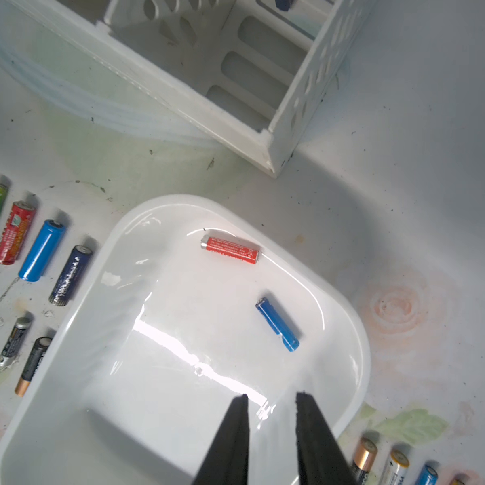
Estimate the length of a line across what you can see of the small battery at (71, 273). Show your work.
Real size ~ 5.4 cm
Edge pixels: (56, 304), (85, 246)
Size in the image = sqrt((85 - 56)**2 + (304 - 246)**2) = 65 px
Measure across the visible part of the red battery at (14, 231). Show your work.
Real size ~ 5.1 cm
Edge pixels: (3, 264), (26, 202)
Size in the image = sqrt((26 - 3)**2 + (264 - 202)**2) = 66 px
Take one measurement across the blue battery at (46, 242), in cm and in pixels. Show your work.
Real size ~ 5.3 cm
Edge pixels: (26, 281), (57, 221)
Size in the image = sqrt((57 - 26)**2 + (281 - 221)**2) = 68 px
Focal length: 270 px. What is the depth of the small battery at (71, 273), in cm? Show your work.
Distance = focal length * real size / size in the image = 270 * 5.4 / 65 = 22.4 cm
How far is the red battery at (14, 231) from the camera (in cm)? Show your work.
Distance = focal length * real size / size in the image = 270 * 5.1 / 66 = 20.9 cm
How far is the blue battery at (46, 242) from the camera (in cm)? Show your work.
Distance = focal length * real size / size in the image = 270 * 5.3 / 68 = 21.0 cm
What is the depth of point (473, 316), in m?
0.205
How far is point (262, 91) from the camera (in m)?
0.195
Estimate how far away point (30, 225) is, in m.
0.224
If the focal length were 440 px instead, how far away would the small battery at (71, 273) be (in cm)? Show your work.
Distance = focal length * real size / size in the image = 440 * 5.4 / 65 = 36.6 cm
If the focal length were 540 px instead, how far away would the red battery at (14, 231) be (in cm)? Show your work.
Distance = focal length * real size / size in the image = 540 * 5.1 / 66 = 41.7 cm
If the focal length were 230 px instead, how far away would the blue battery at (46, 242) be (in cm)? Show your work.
Distance = focal length * real size / size in the image = 230 * 5.3 / 68 = 17.9 cm
